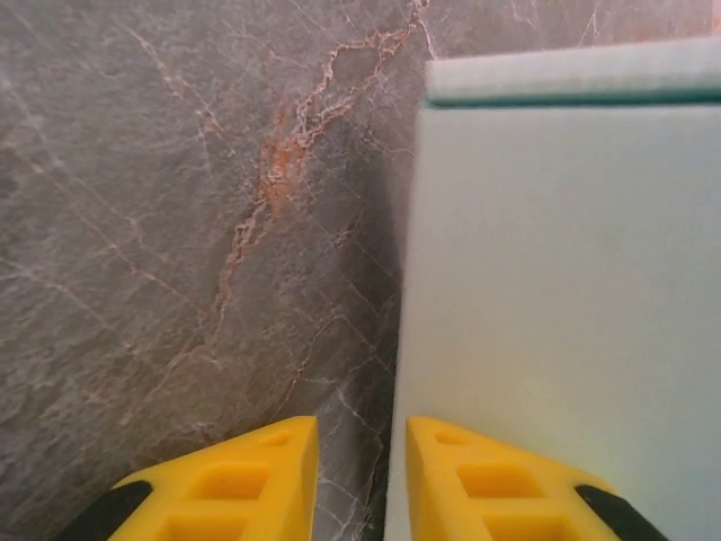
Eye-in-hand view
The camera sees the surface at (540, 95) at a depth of 7cm.
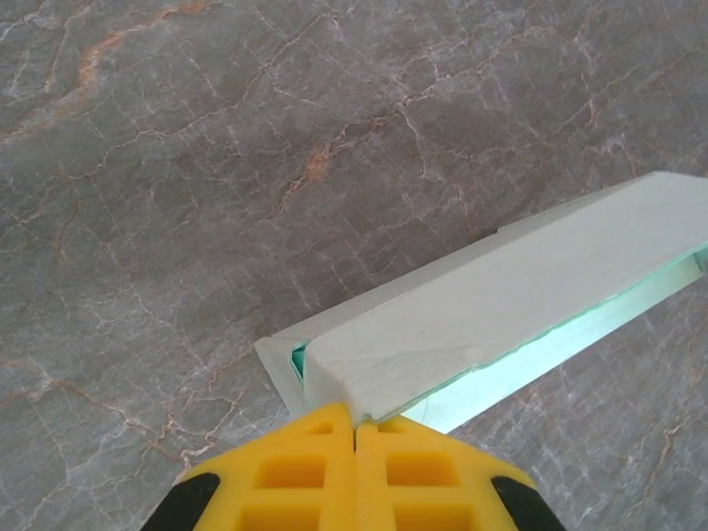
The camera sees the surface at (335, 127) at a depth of 23cm.
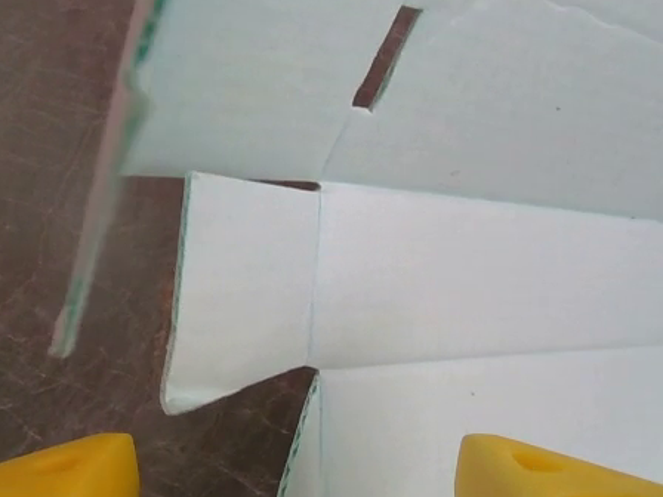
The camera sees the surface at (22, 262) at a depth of 20cm.
